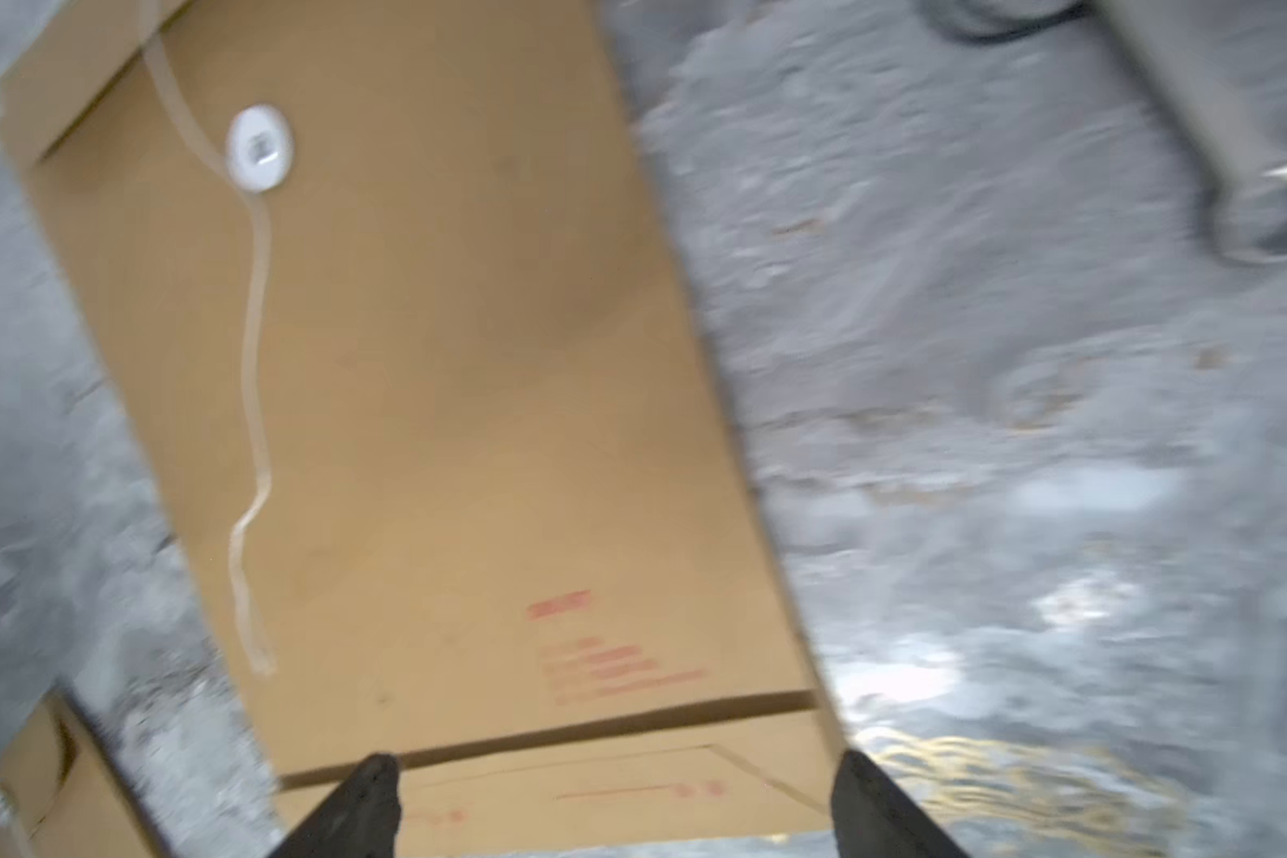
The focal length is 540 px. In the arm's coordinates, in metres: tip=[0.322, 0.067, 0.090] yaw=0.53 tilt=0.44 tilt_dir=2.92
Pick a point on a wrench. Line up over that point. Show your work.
Wrench: at (1255, 180)
Going straight down, the gripper lands at: (706, 609)
Gap right in the image ≈ 0.112 m
Gap up in the image ≈ 0.105 m
Image right, in the arm's axes = (cos(yaw), sin(yaw)) = (cos(0.53), sin(0.53)) = (0.863, 0.506)
Image up, in the arm's axes = (-sin(yaw), cos(yaw)) = (-0.506, 0.863)
Move = gap right × image right + gap up × image up = 0.112 × (0.863, 0.506) + 0.105 × (-0.506, 0.863) = (0.044, 0.147) m
Goal = tip + move = (0.322, 0.067) + (0.044, 0.147) = (0.366, 0.214) m
Length of the move = √(0.044² + 0.147²) = 0.153 m
Lined up before the move (within 0.02 m)? 0.153 ≥ 0.02, so no
